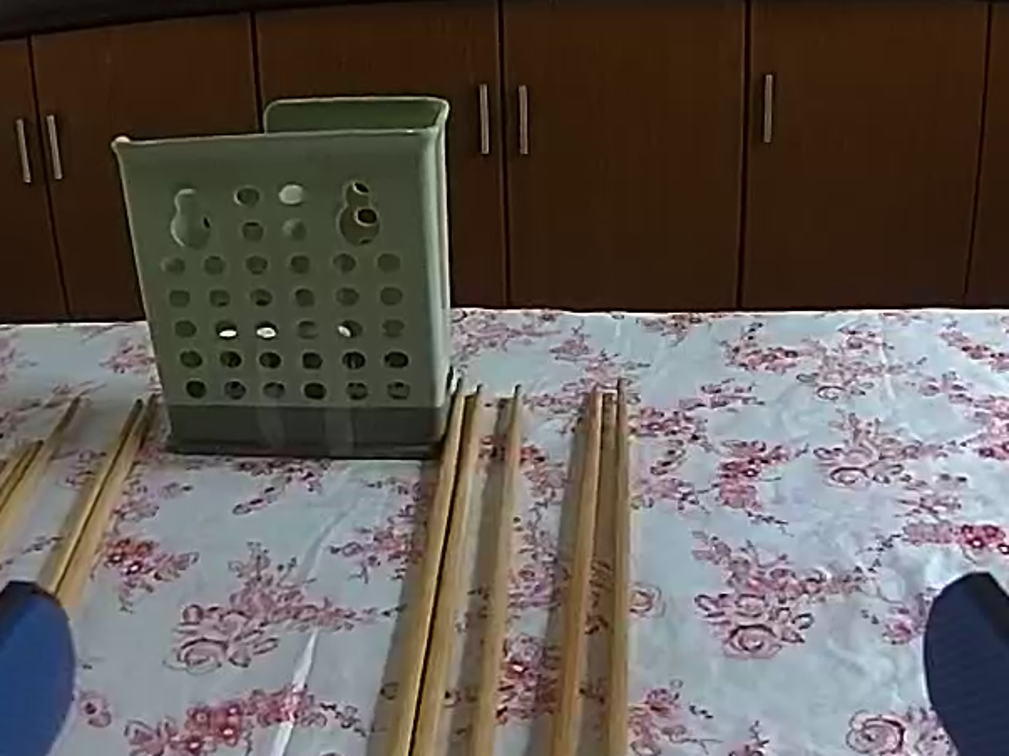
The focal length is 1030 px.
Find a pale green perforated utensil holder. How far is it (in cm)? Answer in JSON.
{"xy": [288, 253], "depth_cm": 40.1}
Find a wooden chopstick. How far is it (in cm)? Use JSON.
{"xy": [437, 517], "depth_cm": 37.9}
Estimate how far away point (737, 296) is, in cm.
165.4
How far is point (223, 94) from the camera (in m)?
1.522
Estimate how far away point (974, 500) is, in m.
0.386
